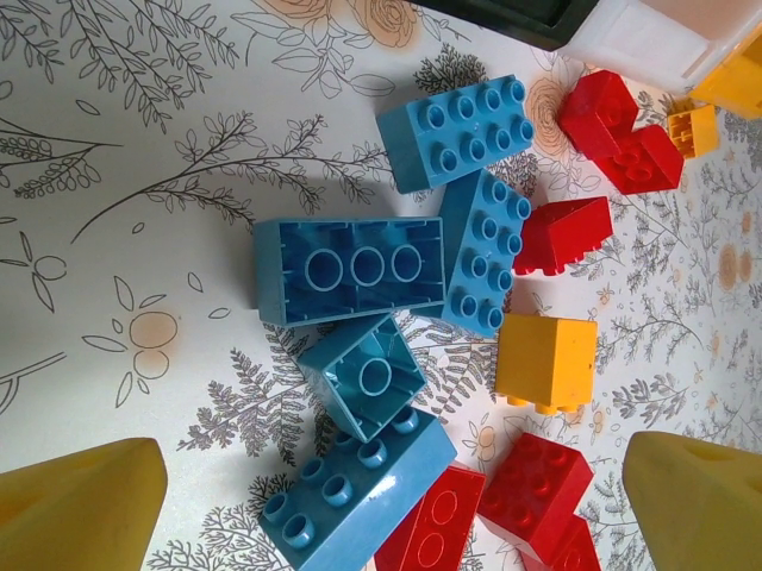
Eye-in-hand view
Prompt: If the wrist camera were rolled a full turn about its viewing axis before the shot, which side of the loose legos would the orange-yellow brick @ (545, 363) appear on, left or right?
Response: Right.

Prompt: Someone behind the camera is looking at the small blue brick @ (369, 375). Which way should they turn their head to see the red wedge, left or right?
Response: Right.

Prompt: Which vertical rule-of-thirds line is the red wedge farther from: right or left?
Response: Left.

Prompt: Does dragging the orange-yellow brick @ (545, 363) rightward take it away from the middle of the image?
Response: Yes.

